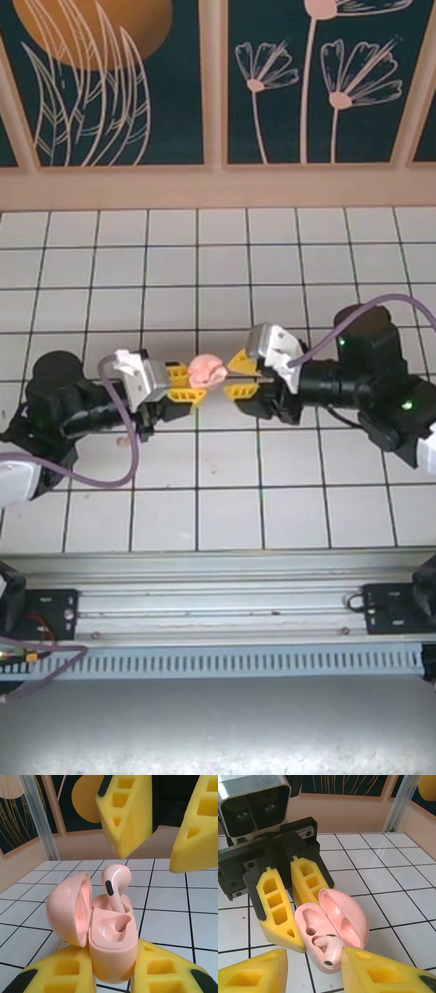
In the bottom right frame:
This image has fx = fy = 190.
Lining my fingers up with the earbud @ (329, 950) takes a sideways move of 1 centimeter to the right.
